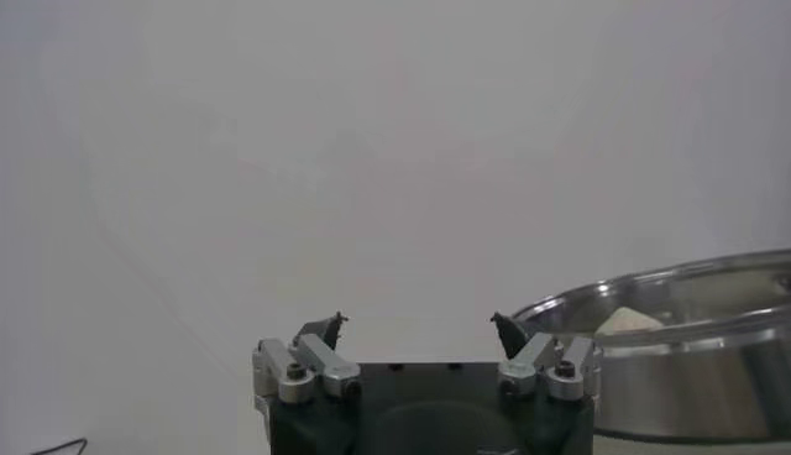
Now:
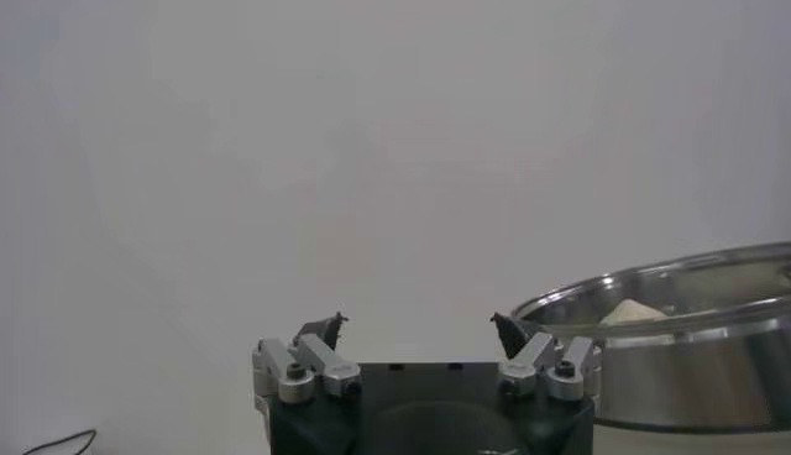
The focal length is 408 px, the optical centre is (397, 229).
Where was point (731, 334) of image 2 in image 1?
[727, 344]
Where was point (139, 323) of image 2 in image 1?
[133, 329]
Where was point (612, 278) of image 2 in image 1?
[608, 285]
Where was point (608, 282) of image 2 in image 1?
[604, 289]
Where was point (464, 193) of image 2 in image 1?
[461, 200]
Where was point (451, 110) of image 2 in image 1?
[448, 117]
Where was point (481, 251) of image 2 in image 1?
[478, 258]
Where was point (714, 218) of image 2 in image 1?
[710, 225]
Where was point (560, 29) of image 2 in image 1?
[557, 37]
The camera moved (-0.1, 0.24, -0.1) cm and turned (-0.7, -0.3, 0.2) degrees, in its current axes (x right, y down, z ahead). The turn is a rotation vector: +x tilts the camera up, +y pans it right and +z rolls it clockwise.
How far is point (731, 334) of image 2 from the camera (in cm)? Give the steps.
In image 1: (727, 344)
Lens distortion: small
Corrected for the turn = (727, 344) rotated by (0.7, 0.3, -0.2) degrees = (730, 338)
Shift in y = 338 - 334 = 4 px, too small to triangulate
Depth ≈ 23.6 cm
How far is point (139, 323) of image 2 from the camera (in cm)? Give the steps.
In image 1: (133, 329)
Lens distortion: small
Corrected for the turn = (133, 329) rotated by (0.7, 0.3, -0.2) degrees = (137, 324)
Shift in x = 137 - 139 = -2 px, too small to triangulate
Depth ≈ 61.3 cm
